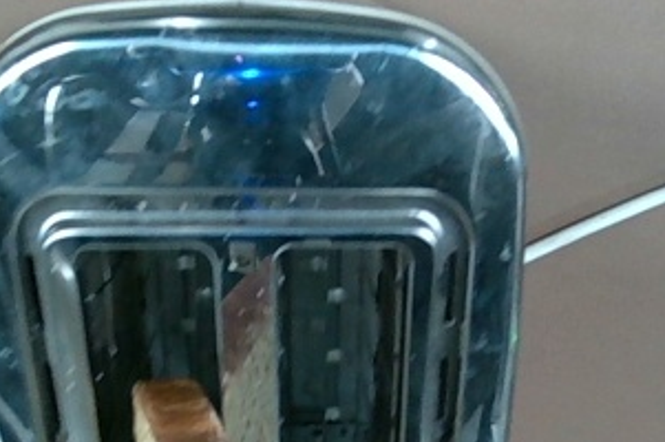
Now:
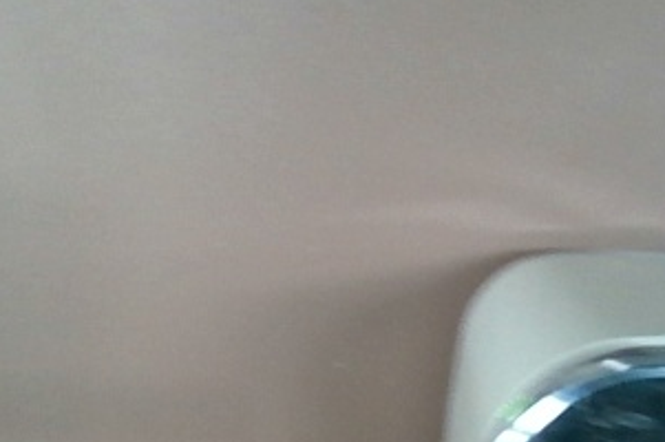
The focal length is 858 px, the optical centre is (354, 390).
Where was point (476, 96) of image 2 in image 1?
out of view
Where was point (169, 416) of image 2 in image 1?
out of view
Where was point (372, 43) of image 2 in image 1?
out of view
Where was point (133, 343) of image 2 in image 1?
out of view
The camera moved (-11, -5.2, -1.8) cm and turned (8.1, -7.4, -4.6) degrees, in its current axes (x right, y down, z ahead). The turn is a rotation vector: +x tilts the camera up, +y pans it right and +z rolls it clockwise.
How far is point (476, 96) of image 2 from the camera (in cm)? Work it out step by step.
Match in image 1: out of view, so can't triangulate
Estimated depth ≈ 38.0 cm
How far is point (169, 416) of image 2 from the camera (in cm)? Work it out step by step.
Match in image 1: out of view, so can't triangulate
Estimated depth ≈ 43.7 cm
